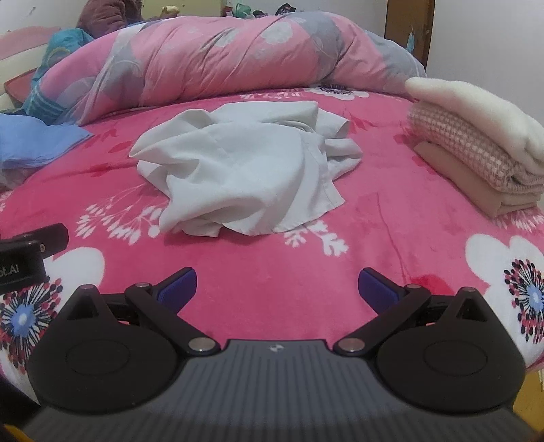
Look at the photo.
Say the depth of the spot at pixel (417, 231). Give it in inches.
11.0
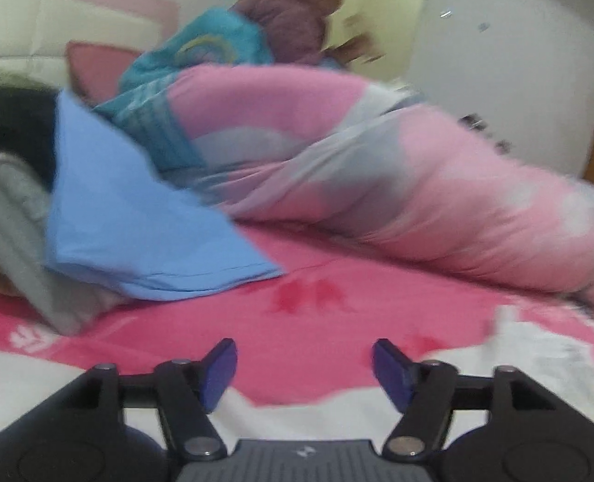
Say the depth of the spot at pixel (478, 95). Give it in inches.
79.4
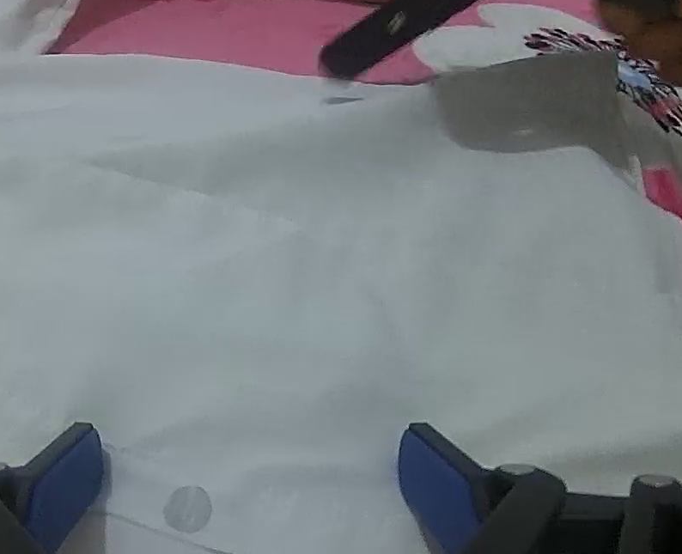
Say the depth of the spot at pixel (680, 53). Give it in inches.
8.9
